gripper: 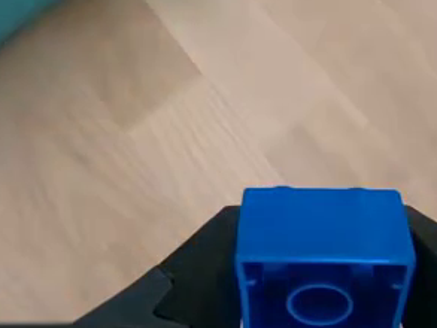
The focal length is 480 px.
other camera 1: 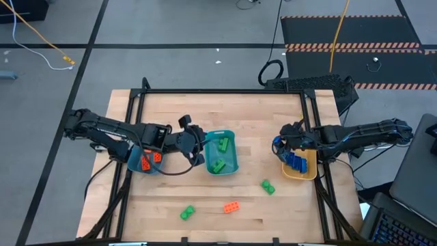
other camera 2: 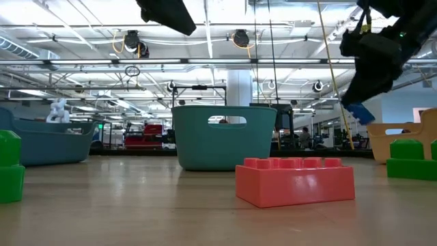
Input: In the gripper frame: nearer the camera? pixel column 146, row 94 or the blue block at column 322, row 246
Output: the blue block at column 322, row 246
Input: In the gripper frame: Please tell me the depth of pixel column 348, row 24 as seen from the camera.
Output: about 23.1 centimeters
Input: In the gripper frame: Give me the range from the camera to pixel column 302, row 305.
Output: about 9.1 centimeters
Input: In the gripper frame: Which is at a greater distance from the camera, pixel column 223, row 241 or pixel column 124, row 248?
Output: pixel column 124, row 248
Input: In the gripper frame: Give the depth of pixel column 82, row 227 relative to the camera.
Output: about 22.8 centimeters
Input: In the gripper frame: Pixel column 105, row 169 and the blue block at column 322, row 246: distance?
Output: about 16.7 centimeters
